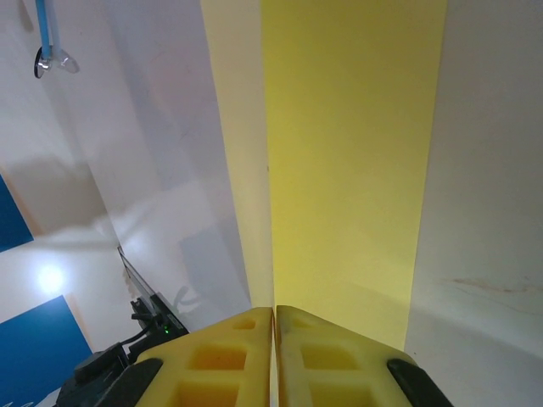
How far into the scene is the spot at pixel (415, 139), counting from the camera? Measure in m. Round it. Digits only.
0.08
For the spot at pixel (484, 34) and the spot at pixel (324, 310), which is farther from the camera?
spot at pixel (324, 310)
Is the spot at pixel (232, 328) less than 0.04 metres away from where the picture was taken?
No.
